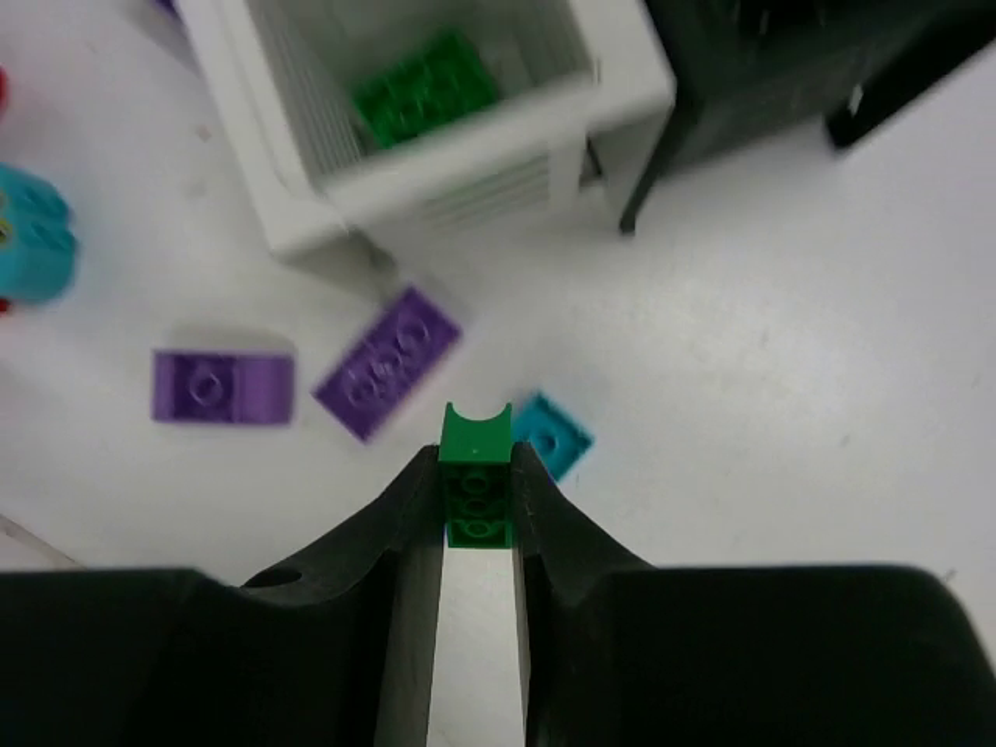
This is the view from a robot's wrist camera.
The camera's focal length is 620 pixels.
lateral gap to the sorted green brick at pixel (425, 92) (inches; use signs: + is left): +0.9
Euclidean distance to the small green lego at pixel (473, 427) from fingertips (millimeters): 10
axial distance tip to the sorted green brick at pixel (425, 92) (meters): 0.154
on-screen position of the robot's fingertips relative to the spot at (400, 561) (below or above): above
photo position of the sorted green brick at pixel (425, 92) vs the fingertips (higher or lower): higher
